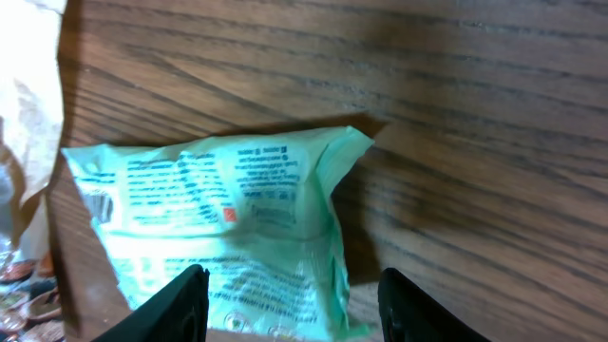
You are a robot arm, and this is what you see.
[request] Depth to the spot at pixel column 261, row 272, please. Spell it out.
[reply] Eleven centimetres
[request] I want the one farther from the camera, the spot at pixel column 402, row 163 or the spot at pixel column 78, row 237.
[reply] The spot at pixel column 78, row 237
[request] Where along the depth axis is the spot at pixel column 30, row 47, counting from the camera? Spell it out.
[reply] Twelve centimetres
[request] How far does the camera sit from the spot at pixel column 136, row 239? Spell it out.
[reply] Twelve centimetres
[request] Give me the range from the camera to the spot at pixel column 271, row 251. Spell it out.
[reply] Eleven centimetres
